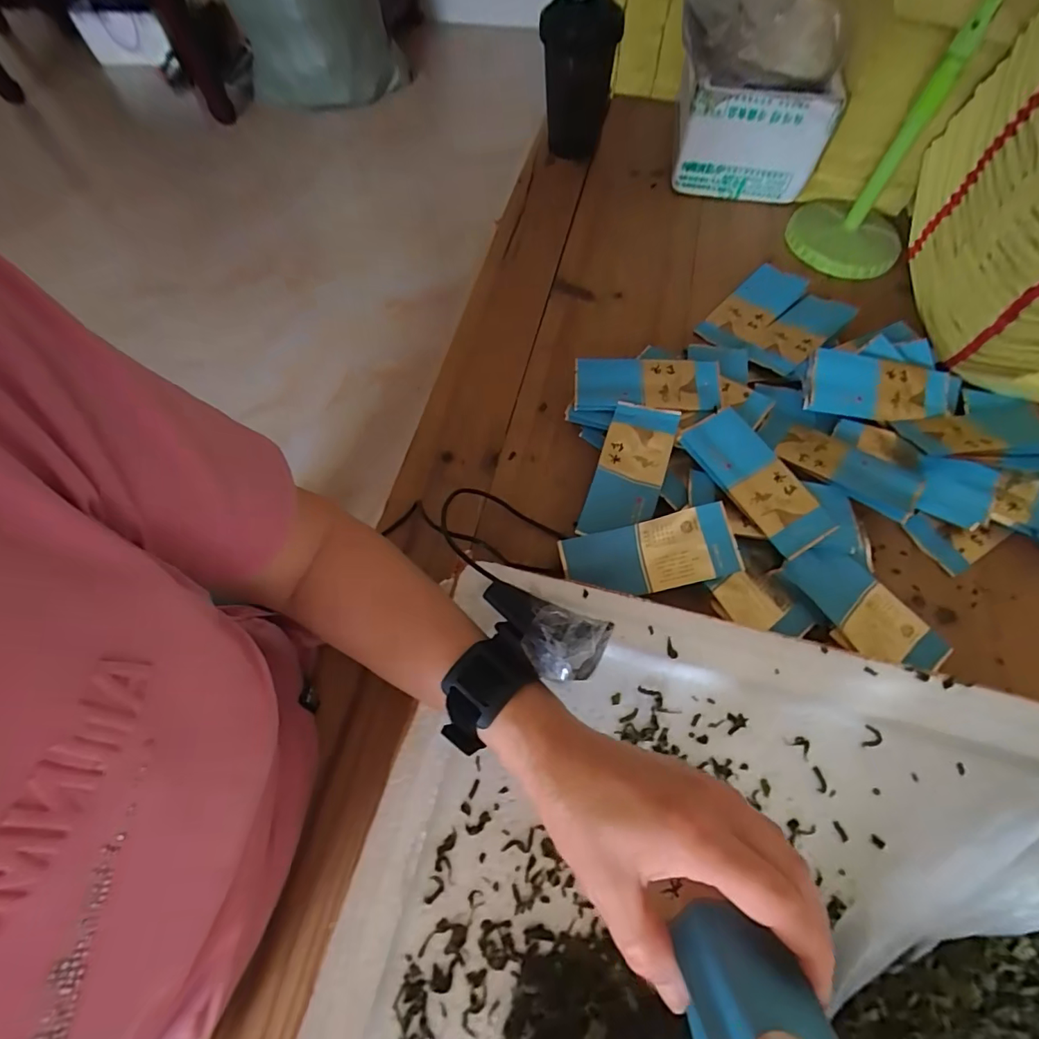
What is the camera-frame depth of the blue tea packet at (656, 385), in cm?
45.0
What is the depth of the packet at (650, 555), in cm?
37.8
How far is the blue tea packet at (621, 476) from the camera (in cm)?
41.8
